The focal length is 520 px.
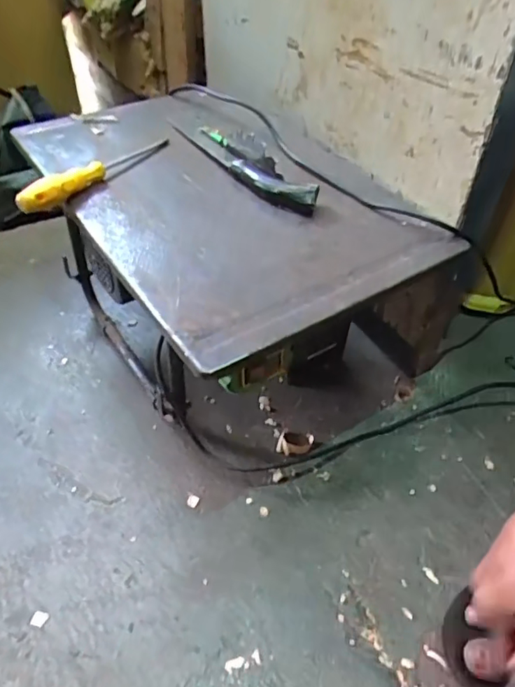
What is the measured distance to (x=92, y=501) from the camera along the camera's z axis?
1.925 feet

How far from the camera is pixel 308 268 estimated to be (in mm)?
503

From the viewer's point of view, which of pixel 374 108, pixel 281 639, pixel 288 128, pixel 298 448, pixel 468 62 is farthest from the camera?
pixel 288 128

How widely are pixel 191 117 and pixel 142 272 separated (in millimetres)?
315

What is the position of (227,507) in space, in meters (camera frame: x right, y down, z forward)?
(-0.033, 0.184, 0.587)

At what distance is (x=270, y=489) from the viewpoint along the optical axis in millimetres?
604

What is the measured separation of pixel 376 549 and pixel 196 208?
1.368 feet

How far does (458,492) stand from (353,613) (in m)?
0.194

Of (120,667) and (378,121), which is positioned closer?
(120,667)

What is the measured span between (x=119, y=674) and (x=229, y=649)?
102 mm

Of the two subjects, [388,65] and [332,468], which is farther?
[332,468]

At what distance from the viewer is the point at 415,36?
0.497m

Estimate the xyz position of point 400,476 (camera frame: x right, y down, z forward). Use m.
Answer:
(0.171, 0.159, 0.625)

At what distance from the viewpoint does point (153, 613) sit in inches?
20.13

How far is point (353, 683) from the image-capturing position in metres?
0.482

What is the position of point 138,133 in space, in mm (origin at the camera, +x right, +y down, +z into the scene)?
(-153, -272, 677)

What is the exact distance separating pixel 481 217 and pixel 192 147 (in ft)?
1.168

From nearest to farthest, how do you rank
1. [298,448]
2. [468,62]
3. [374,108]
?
[468,62] → [374,108] → [298,448]

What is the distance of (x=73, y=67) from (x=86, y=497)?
1.179 meters

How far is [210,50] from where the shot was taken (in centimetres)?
87.9

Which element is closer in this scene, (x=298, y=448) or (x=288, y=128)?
(x=298, y=448)

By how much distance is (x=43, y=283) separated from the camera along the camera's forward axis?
32.73 inches

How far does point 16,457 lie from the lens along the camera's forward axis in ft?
2.030
